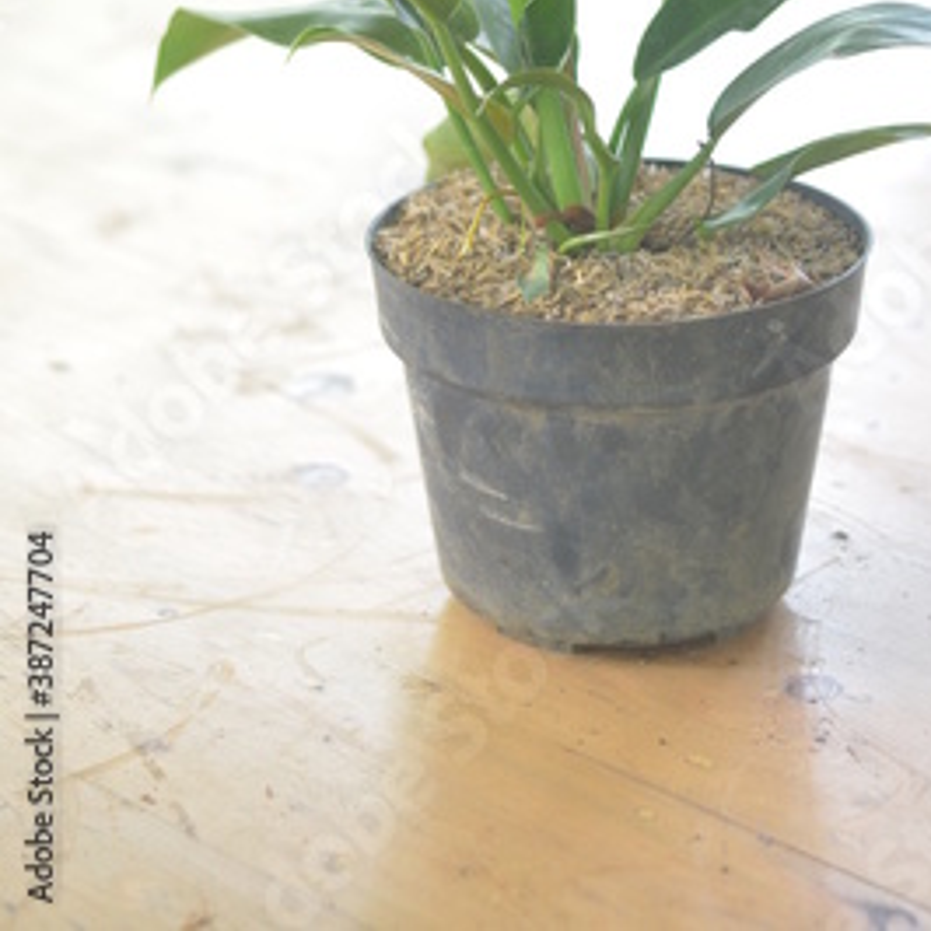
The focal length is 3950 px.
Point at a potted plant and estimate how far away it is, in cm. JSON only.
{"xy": [558, 201], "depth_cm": 120.5}
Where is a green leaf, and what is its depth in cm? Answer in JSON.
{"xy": [862, 43], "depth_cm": 115.2}
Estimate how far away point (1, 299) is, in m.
1.47
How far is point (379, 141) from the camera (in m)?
1.65
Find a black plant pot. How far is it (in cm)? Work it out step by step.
Position in the image: (621, 456)
Endpoints: (425, 463), (817, 449)
Size in the image = √((817 − 425)² + (463 − 449)²) = 392 px
Real size ≈ 11.6 cm
Depth = focal length × real size ÷ size in the image = 3950 × 11.6 ÷ 392 = 116.9 cm
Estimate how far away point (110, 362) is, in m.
1.41
